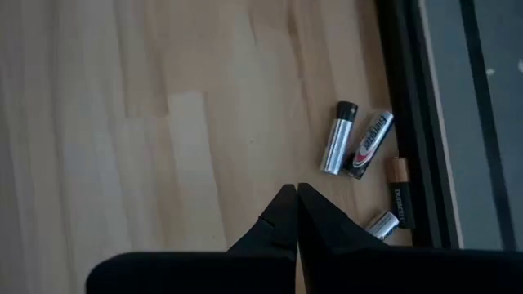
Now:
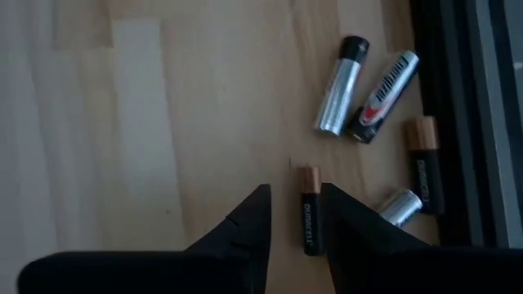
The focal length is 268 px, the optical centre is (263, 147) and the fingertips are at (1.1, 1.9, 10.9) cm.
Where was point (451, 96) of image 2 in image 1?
[417, 145]
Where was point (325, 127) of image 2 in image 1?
[328, 169]
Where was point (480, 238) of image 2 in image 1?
[440, 244]
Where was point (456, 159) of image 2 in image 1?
[421, 189]
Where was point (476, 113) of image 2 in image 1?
[434, 156]
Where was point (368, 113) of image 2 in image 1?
[359, 158]
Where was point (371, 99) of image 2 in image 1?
[360, 147]
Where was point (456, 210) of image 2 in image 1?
[423, 224]
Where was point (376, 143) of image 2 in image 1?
[365, 178]
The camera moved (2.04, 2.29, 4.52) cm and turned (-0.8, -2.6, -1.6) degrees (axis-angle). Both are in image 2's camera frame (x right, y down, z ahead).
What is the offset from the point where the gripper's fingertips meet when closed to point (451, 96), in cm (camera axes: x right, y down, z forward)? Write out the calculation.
Same point in image 1: (417, 145)
Lens distortion: small
Corrected for the turn = (417, 145) rotated by (0.8, 2.6, 1.6) degrees = (434, 146)
Disparity in y = 146 - 96 = 50 px
Pixels from centre = 146 - 147 = -1 px
Depth = (focal length × move down - pixels from centre × move ahead) / disparity = (268 × 2.29 - (-1) × 4.52) / 50 = (613.72 - (-4.52)) / 50 = 618.24 / 50 = 12.4 cm
Right of the camera = (x - centre x) × depth / focal length = (451 - 263) × 12.4 / 268 = 8.7 cm
Down from the camera = (y - centre y) × depth / focal length = (96 - 147) × 12.4 / 268 = -2.4 cm
From the fingertips = (right, down, depth) - fingertips = (8.7, -2.4, 12.4) - (1.1, 1.9, 10.9) = (7.6, -4.3, 1.5) cm
Between the fingers? no
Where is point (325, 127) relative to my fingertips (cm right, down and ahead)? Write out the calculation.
Same point in image 1: (328, 169)
Lens distortion: small
Corrected for the turn = (328, 169) rotated by (0.8, 2.6, 1.6) degrees = (340, 167)
Disparity in y = 167 - 127 = 40 px
Pixels from centre = 167 - 147 = 20 px
Depth = (focal length × move down - pixels from centre × move ahead) / disparity = (268 × 2.29 - 20 × 4.52) / 40 = (613.72 - 90.4) / 40 = 523.32 / 40 = 13.1 cm
Right of the camera = (x - centre x) × depth / focal length = (325 - 263) × 13.1 / 268 = 3.0 cm
Down from the camera = (y - centre y) × depth / focal length = (127 - 147) × 13.1 / 268 = -1.0 cm
From the fingertips = (right, down, depth) - fingertips = (3.0, -1.0, 13.1) - (1.1, 1.9, 10.9) = (1.9, -2.9, 2.2) cm
Between the fingers? no
